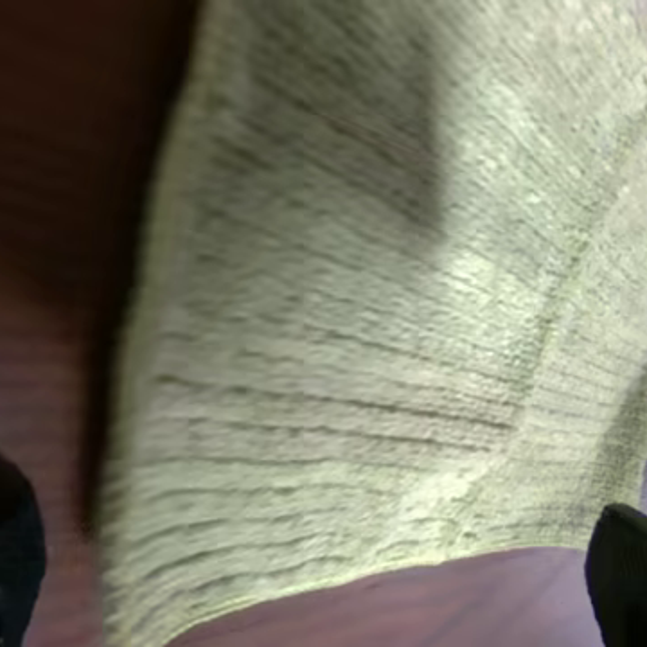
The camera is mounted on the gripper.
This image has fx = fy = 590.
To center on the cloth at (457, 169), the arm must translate right.
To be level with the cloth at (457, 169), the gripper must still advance 7.2cm.
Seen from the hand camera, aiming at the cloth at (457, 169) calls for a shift up.
